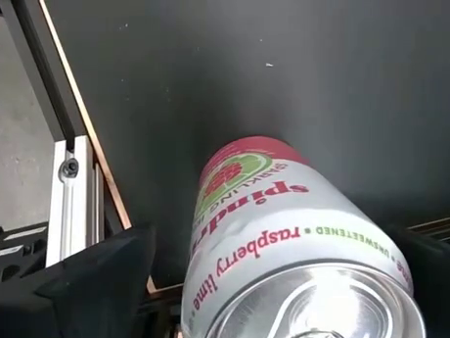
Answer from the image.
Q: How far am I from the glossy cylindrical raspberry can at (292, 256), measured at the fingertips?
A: around 33 mm
